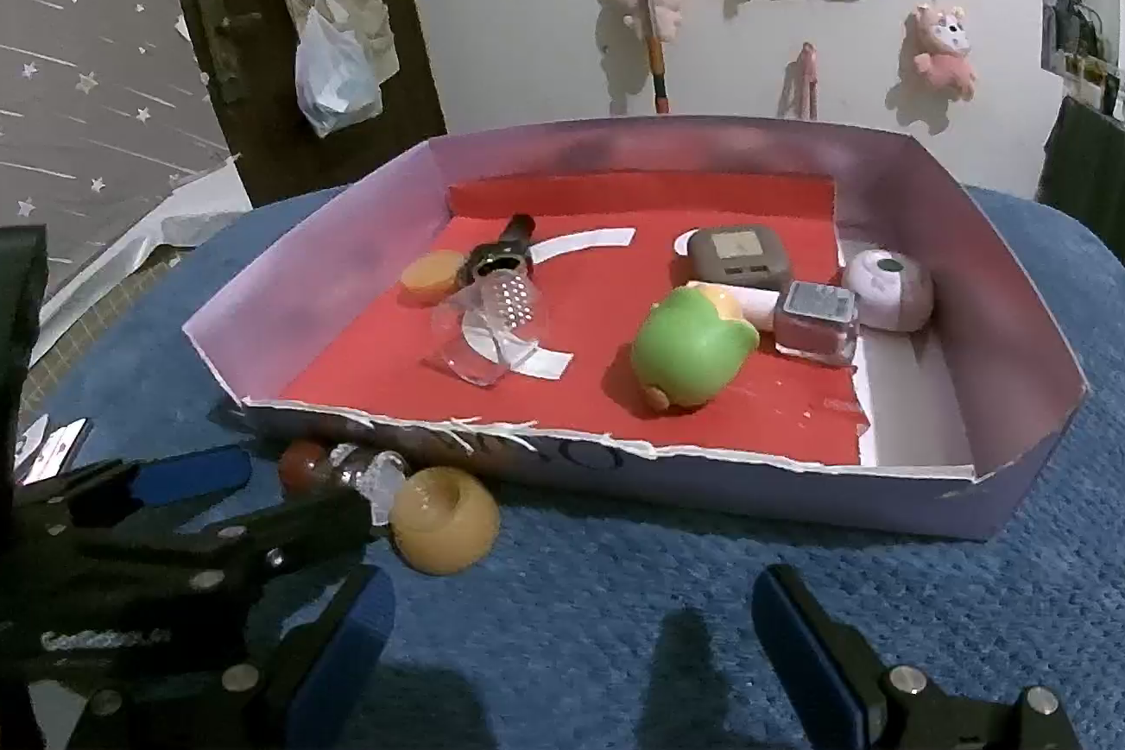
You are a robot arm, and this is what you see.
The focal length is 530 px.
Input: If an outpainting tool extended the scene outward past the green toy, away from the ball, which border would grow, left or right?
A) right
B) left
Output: A
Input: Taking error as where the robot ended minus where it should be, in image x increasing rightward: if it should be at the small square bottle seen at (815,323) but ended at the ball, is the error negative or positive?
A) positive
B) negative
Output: B
